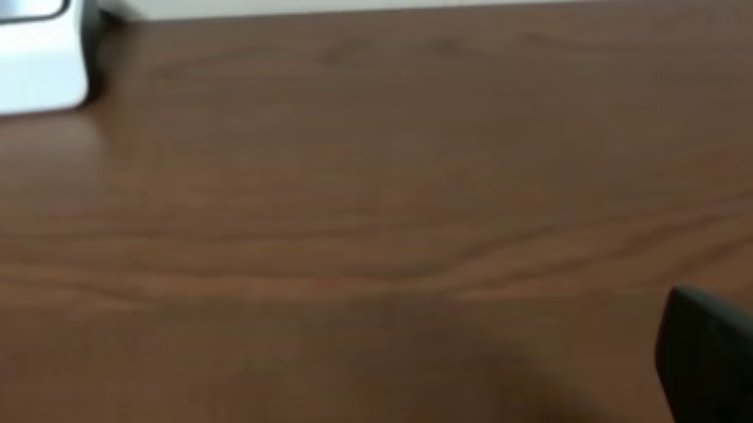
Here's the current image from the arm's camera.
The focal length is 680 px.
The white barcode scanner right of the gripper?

No

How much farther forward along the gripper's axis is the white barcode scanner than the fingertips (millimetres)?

371 mm

